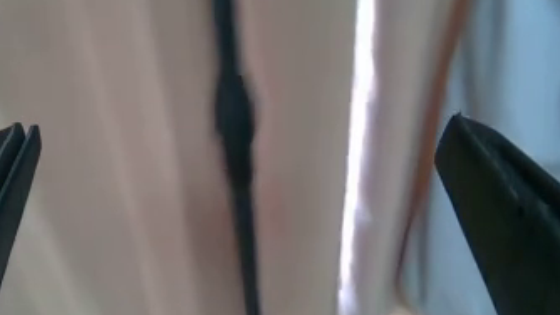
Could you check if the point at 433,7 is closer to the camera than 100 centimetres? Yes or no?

Yes.

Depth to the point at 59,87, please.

55.3 centimetres.

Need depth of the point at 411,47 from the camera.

56.3 centimetres.

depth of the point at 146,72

52.9 centimetres.

